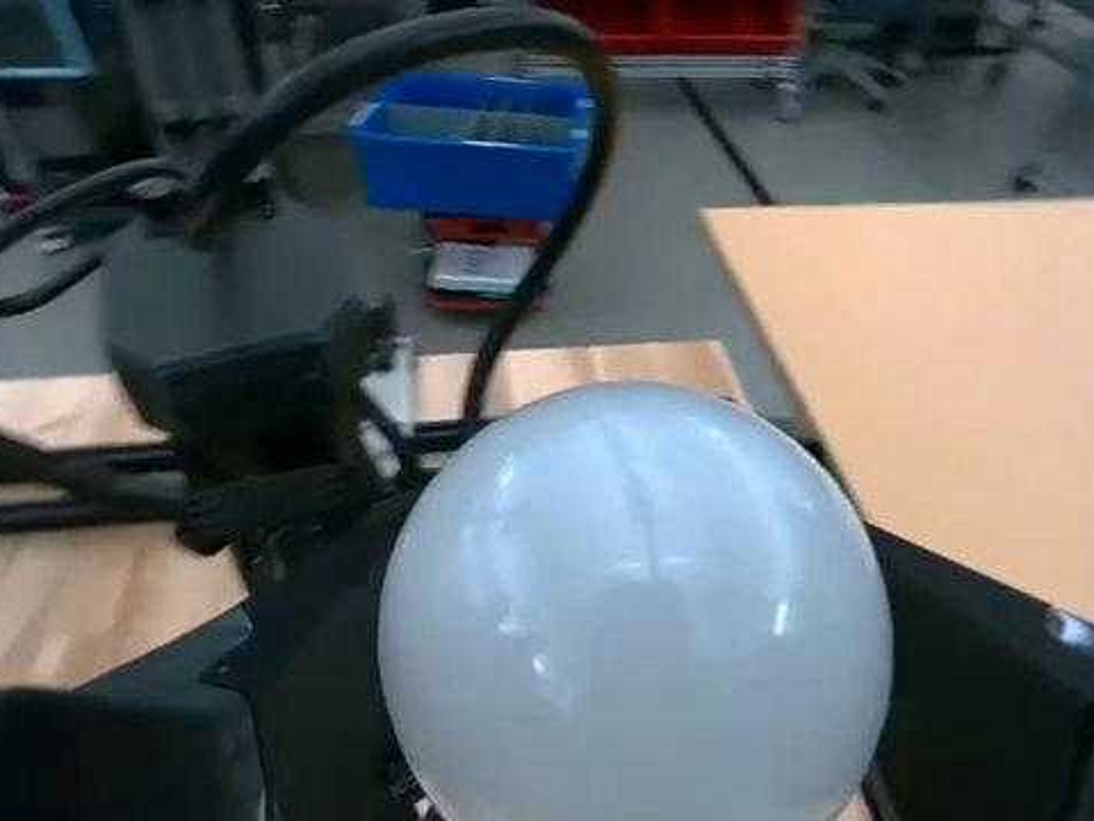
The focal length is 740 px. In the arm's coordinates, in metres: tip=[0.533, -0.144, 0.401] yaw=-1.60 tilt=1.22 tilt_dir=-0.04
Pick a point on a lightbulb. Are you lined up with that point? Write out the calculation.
Lightbulb: at (632, 598)
Where the gripper would land if lowered straight down: (624, 540)
Error right in the image ≈ -0.003 m
Error up in the image ≈ -0.026 m
Image right, in the arm's axes = (cos(yaw), sin(yaw)) = (cos(-1.60), sin(-1.60)) = (-0.029, -1.000)
Image up, in the arm's axes = (-sin(yaw), cos(yaw)) = (1.000, -0.029)
Move = error right × image right + error up × image up = -0.003 × (-0.029, -1.000) + (-0.026) × (1.000, -0.029) = (-0.026, 0.004) m
Goal = tip + move = (0.533, -0.144) + (-0.026, 0.004) = (0.507, -0.140) m
Distance to move = √((-0.026)² + 0.004²) = 0.026 m
Lined up (within 0.02 m)? 0.026 ≥ 0.02, so no
